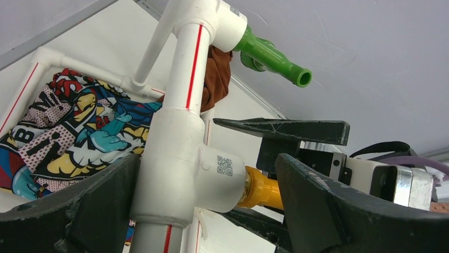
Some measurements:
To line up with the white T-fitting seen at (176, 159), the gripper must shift left.
